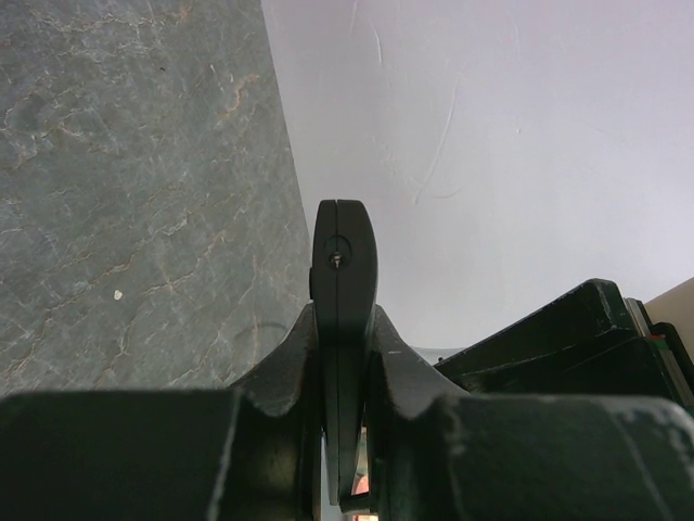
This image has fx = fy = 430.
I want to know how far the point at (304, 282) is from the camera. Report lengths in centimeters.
67 cm
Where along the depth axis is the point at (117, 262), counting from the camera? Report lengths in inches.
11 in
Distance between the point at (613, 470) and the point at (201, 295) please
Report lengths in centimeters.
37 cm
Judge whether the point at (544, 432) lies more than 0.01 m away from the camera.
yes
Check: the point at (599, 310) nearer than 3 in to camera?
no
